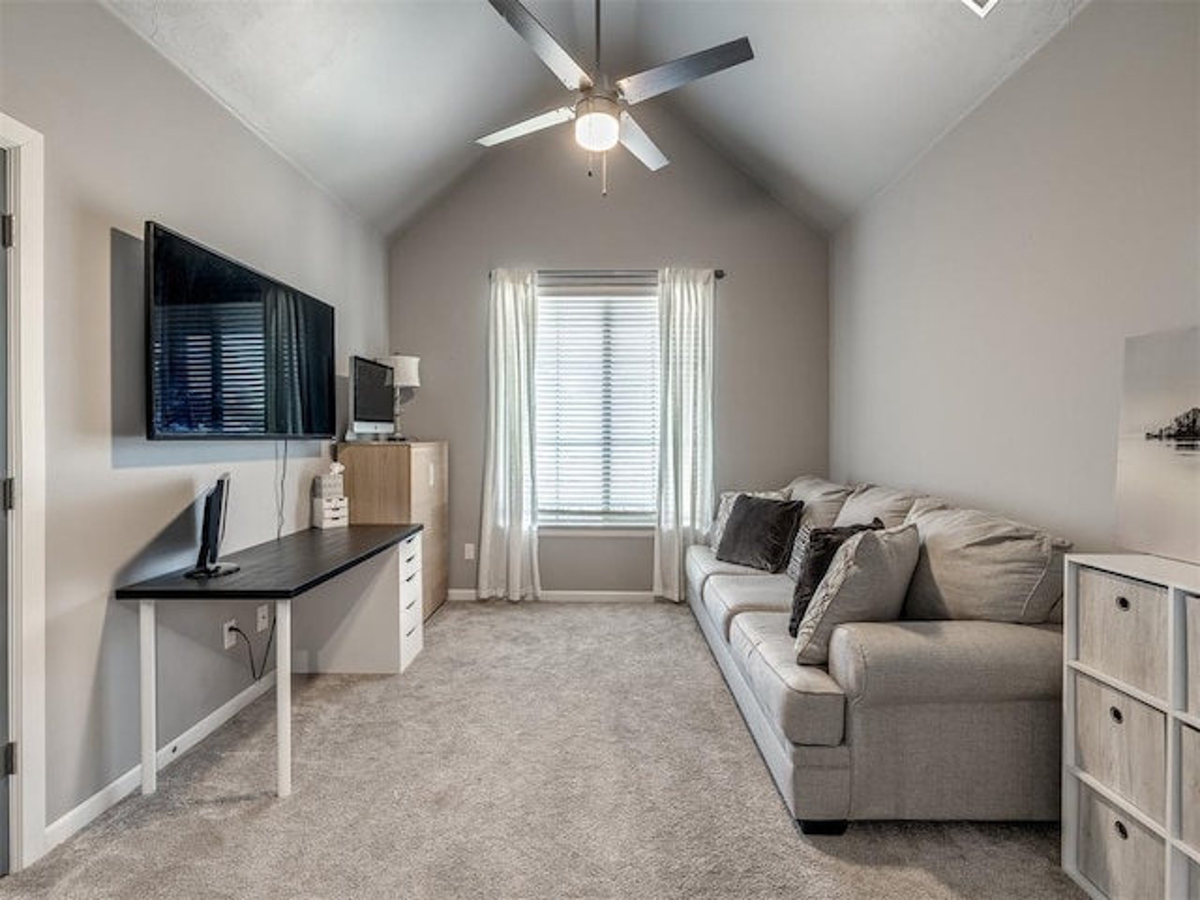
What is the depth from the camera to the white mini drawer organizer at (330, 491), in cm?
338.7
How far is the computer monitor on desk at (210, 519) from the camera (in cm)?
221.1
